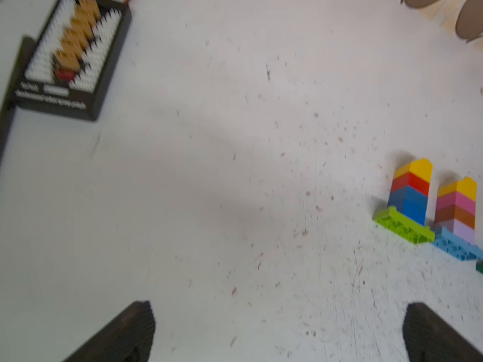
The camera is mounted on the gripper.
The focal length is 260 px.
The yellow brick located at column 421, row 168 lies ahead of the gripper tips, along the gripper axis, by 23.6 cm.
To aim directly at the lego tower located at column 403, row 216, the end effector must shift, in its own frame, down.
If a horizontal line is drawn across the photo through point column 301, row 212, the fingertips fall below it.
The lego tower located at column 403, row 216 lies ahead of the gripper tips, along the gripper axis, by 18.2 cm.
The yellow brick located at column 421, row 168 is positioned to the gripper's right.
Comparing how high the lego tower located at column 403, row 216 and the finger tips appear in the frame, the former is higher.
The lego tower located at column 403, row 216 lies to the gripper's right.
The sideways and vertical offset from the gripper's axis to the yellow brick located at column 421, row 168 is 18.4 cm to the right and 6.1 cm down.
